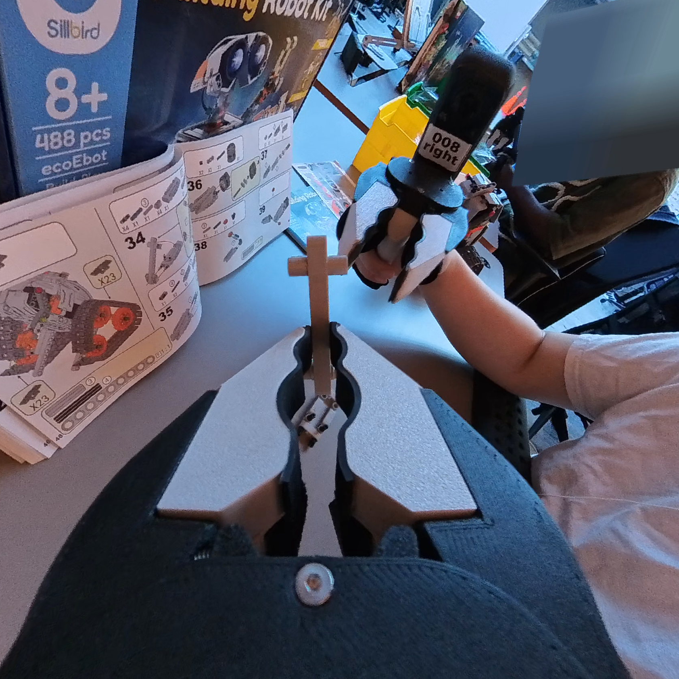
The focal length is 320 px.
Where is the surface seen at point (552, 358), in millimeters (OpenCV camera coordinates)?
(276, 28, 438)

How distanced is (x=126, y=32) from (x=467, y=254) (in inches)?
19.75

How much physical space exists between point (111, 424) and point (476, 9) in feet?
13.950

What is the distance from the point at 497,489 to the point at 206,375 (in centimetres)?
25.5

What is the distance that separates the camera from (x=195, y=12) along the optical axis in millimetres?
173

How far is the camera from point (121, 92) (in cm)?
16.6

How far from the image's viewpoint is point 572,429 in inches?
79.41

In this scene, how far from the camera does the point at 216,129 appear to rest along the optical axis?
258 mm

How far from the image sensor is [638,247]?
1250 millimetres

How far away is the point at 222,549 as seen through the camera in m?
0.055

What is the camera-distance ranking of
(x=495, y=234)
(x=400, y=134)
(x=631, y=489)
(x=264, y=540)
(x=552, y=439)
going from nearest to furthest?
(x=264, y=540) → (x=631, y=489) → (x=400, y=134) → (x=495, y=234) → (x=552, y=439)

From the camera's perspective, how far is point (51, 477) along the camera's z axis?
0.186 meters

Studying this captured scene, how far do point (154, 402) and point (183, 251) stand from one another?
11.6cm

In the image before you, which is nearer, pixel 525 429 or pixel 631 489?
pixel 631 489

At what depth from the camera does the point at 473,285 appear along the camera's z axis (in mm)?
426

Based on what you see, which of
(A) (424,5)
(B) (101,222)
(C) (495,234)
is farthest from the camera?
(A) (424,5)

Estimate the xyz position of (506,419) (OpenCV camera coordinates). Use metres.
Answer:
(0.236, 0.116, 0.468)

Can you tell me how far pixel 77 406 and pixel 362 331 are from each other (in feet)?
0.994

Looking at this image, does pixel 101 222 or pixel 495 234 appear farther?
pixel 495 234

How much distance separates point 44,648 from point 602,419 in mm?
488

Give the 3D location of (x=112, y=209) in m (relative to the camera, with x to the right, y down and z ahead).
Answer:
(-0.126, -0.071, 0.178)

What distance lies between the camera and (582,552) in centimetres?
31.9

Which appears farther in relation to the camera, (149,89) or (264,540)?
(264,540)
